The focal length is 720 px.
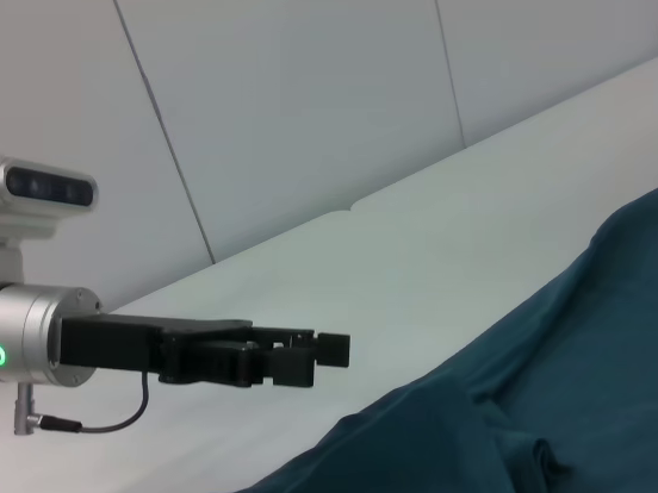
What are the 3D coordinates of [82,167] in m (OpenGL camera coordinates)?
(-0.271, 0.087, -0.797)

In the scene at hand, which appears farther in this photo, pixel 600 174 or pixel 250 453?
pixel 600 174

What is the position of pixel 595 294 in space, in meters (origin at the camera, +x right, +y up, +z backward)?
(0.204, -0.037, -0.562)

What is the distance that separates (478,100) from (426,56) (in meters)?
0.108

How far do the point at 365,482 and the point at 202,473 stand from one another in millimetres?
146

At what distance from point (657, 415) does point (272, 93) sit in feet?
1.907

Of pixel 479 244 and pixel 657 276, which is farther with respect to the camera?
pixel 479 244

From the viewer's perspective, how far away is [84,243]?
0.822 metres

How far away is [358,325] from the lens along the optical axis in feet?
2.073

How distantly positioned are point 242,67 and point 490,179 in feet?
1.044

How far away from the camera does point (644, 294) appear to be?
0.545m

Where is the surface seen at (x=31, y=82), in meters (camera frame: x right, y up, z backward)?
(-0.306, 0.169, -0.748)

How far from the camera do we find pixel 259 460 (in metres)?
0.498

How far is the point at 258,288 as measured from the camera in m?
0.769

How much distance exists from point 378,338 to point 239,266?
28.7 centimetres

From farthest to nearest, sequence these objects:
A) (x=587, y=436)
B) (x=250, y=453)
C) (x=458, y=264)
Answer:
(x=458, y=264) → (x=250, y=453) → (x=587, y=436)

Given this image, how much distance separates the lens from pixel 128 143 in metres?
0.811

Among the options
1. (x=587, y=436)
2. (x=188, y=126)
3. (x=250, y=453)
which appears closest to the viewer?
(x=587, y=436)

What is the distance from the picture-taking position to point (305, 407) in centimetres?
54.1

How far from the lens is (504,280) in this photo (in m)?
0.629

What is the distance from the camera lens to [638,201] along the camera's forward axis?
653mm

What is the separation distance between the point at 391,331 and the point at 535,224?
0.206 metres
